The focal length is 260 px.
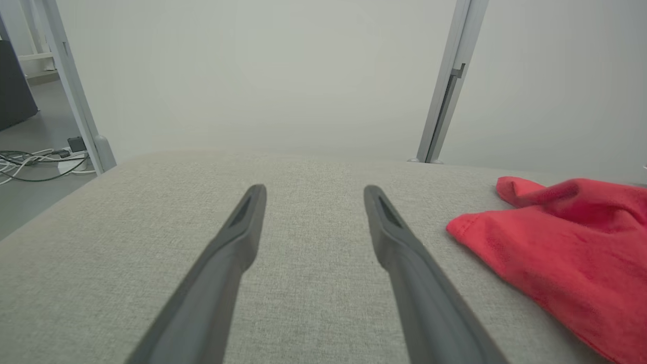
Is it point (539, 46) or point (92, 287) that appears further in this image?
point (539, 46)

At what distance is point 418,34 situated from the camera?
57.4 cm

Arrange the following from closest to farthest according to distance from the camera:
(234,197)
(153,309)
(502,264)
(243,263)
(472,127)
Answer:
(243,263)
(153,309)
(502,264)
(234,197)
(472,127)

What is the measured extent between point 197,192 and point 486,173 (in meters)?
0.436

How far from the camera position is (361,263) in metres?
0.234

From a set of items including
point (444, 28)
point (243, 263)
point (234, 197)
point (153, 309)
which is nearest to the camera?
point (243, 263)

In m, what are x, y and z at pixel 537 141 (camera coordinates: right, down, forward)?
(0.589, -0.110, 0.686)

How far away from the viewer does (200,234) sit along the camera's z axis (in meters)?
0.259

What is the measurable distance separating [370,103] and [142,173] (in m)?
0.526

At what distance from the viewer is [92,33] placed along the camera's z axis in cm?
61.4

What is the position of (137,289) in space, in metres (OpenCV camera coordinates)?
(-0.151, 0.087, 0.203)

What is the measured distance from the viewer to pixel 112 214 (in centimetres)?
28.4

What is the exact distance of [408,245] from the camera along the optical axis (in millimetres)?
73

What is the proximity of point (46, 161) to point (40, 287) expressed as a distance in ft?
4.637

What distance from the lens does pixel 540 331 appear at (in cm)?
18.8

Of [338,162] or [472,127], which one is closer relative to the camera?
[338,162]

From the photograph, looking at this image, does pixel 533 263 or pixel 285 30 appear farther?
pixel 285 30

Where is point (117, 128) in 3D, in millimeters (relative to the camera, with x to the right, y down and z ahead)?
(-631, -165, 756)

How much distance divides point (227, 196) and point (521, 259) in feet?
1.000

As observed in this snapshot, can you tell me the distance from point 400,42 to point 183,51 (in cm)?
53.7

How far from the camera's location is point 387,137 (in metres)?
0.709

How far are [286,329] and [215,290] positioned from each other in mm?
144

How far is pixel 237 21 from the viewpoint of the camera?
23.00 inches
